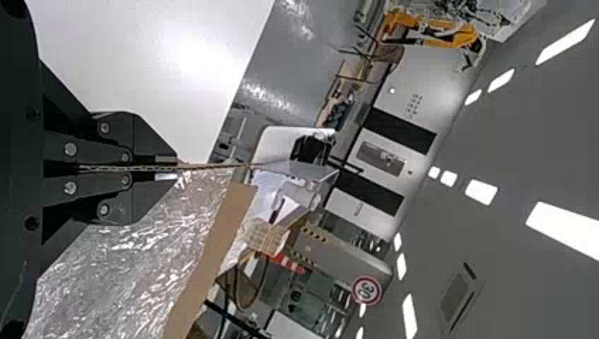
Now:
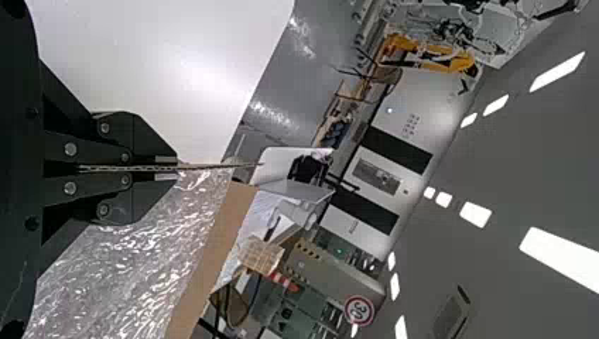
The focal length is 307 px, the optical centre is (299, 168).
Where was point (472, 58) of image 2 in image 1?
[476, 32]
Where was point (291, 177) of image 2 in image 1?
[294, 158]
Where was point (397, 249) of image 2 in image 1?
[403, 229]
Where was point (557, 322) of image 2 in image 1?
[564, 294]
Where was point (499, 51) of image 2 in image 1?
[504, 22]
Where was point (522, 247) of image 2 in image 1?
[528, 222]
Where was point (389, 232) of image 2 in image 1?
[394, 213]
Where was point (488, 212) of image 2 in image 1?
[494, 189]
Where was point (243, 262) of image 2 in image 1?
[249, 244]
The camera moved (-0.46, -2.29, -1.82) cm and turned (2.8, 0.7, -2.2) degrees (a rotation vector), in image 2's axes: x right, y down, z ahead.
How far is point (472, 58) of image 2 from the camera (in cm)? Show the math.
In image 1: (476, 32)
Lens distortion: small
Without the rotation = (476, 32) rotated by (-2.8, -0.7, 2.2) degrees = (472, 57)
Shift in y = 57 - 58 = -1 px, too small to triangulate
Depth by eye ≈ 543.4 cm
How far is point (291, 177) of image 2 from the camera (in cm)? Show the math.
In image 1: (294, 158)
Lens distortion: small
Without the rotation = (294, 158) rotated by (-2.8, -0.7, 2.2) degrees = (290, 173)
Shift in y = 173 - 177 = -4 px, too small to triangulate
Depth by eye ≈ 152.2 cm
